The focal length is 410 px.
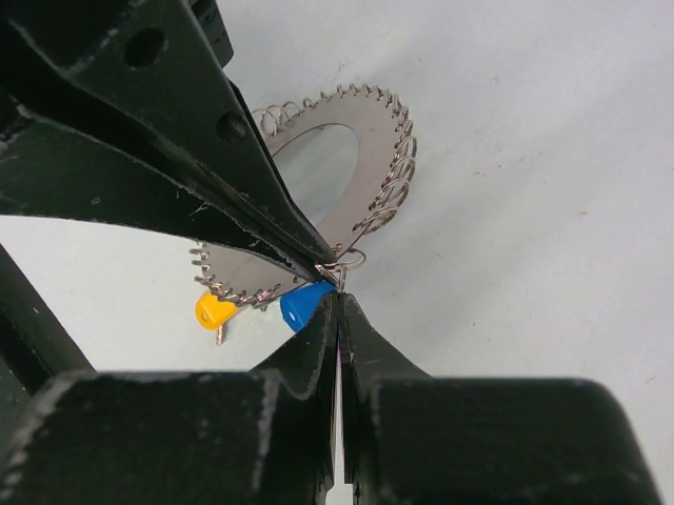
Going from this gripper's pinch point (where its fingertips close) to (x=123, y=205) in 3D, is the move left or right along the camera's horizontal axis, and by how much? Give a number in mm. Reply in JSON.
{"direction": "left", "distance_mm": 51}

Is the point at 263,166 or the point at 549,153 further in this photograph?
the point at 549,153

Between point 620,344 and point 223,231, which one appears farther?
point 620,344

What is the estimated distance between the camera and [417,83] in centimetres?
28.2

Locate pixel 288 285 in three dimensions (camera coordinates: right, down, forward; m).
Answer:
(-0.024, 0.013, 0.183)

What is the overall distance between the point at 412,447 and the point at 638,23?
0.37 meters

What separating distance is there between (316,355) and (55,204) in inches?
2.51

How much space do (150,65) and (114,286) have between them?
0.783 ft

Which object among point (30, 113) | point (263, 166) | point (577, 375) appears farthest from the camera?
point (577, 375)

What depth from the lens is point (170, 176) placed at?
101 millimetres

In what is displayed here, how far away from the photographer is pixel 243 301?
7.74 inches

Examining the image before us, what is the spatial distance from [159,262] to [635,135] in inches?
13.26

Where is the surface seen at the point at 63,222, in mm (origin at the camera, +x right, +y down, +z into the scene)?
(-189, -22, 276)

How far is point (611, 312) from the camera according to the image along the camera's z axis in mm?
275

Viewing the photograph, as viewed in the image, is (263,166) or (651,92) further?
(651,92)

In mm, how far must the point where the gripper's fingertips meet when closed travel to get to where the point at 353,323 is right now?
39

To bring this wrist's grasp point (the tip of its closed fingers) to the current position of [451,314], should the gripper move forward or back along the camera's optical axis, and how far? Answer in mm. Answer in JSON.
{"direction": "forward", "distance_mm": 126}

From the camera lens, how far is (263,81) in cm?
28.1

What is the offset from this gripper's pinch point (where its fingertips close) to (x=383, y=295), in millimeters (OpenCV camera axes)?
(29, 10, 126)

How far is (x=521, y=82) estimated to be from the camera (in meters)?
0.28

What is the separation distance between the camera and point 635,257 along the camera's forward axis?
27.7cm

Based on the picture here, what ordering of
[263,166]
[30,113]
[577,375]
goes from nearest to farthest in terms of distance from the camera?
[30,113] < [263,166] < [577,375]

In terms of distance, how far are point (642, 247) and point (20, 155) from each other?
333mm

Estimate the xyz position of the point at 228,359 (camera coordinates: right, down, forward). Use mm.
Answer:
(-76, 69, 273)

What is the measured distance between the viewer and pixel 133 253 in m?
0.28

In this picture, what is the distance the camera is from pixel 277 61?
0.924 ft

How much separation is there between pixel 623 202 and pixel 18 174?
0.33 metres
